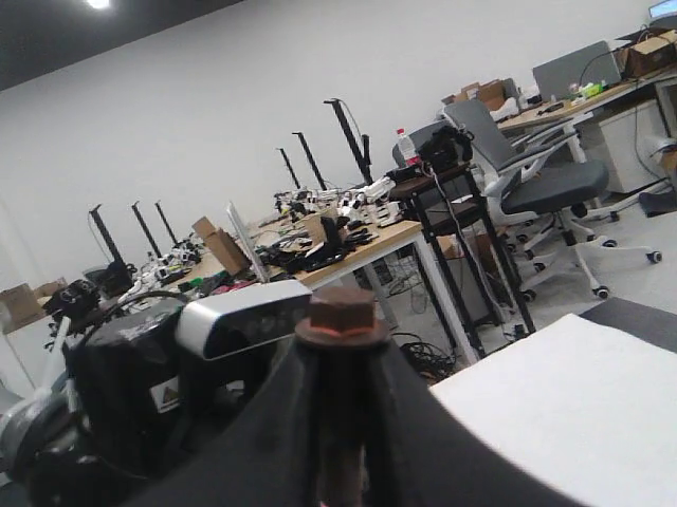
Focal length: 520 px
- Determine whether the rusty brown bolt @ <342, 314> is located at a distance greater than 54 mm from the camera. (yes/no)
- yes
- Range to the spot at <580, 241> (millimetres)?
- Depth: 2774 mm.
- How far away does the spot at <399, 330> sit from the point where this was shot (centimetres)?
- 288.2 cm.
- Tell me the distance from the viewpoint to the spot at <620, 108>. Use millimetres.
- Its depth is about 3365 mm.
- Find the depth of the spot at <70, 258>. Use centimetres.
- It's roughly 445.8 cm from the lens.
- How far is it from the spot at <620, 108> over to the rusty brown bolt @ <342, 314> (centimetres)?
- roughly 381.5 cm
